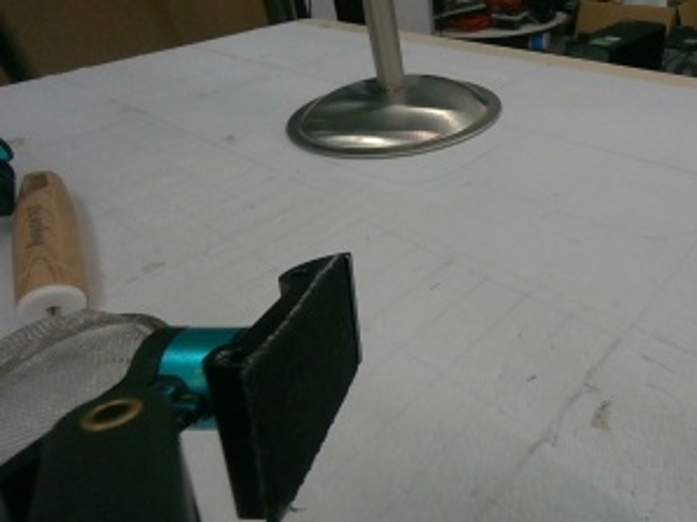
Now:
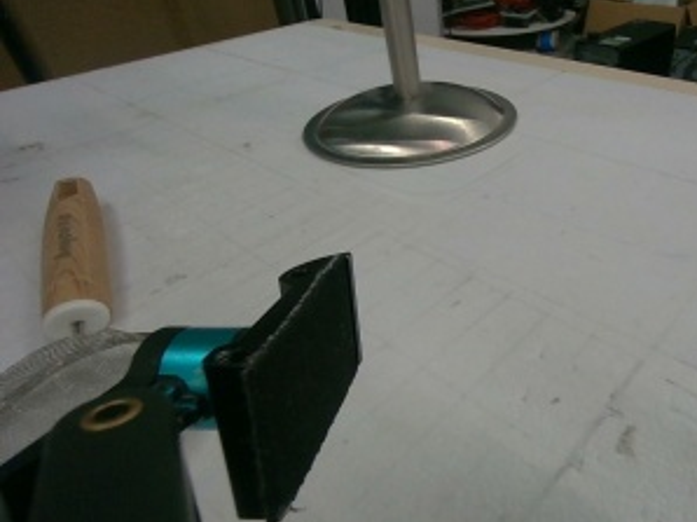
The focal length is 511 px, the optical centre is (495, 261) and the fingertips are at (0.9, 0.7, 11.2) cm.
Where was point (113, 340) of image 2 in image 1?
[91, 320]
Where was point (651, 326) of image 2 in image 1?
[629, 305]
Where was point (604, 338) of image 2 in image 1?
[582, 317]
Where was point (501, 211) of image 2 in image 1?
[482, 198]
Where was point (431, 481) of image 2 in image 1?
[404, 457]
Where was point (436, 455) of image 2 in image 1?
[410, 432]
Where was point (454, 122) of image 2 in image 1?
[438, 113]
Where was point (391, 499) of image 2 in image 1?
[364, 476]
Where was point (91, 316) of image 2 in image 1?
[67, 301]
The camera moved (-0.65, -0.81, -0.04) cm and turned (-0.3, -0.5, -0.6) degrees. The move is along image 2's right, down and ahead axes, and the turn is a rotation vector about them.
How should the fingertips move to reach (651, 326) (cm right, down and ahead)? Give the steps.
In image 1: (629, 305)
Lens distortion: small
With the camera's turn undone = (629, 305) rotated by (0.3, 0.5, 0.6) degrees = (633, 304)
Shift in y = 304 - 326 = -22 px
Pixels from centre = 304 - 261 = 43 px
Depth = (focal length · move down - pixels from centre · move ahead) / shift = (511 · (-0.81) - 43 · (-0.04)) / (-22) = (-413.91 - (-1.72)) / (-22) = -412.19 / (-22) = 18.7 cm
Right of the camera = (x - centre x) · depth / focal length = (651 - 495) · 18.7 / 511 = 5.7 cm
Down from the camera = (y - centre y) · depth / focal length = (326 - 261) · 18.7 / 511 = 2.4 cm
Offset = (right, down, depth) - fingertips = (5.7, 2.4, 18.7) - (0.9, 0.7, 11.2) = (4.8, 1.7, 7.5) cm
Would the fingertips close on that exact spot? no
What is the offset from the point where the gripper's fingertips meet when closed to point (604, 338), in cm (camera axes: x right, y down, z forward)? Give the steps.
In image 1: (582, 317)
Lens distortion: small
With the camera's turn undone = (582, 317) rotated by (0.3, 0.5, 0.6) degrees = (586, 315)
Shift in y = 315 - 338 = -23 px
Pixels from centre = 315 - 261 = 54 px
Depth = (focal length · move down - pixels from centre · move ahead) / shift = (511 · (-0.81) - 54 · (-0.04)) / (-23) = (-413.91 - (-2.16)) / (-23) = -411.75 / (-23) = 17.9 cm
Right of the camera = (x - centre x) · depth / focal length = (604 - 495) · 17.9 / 511 = 3.8 cm
Down from the camera = (y - centre y) · depth / focal length = (338 - 261) · 17.9 / 511 = 2.7 cm
Offset = (right, down, depth) - fingertips = (3.8, 2.7, 17.9) - (0.9, 0.7, 11.2) = (2.9, 2.0, 6.7) cm
Would the fingertips close on that exact spot? no
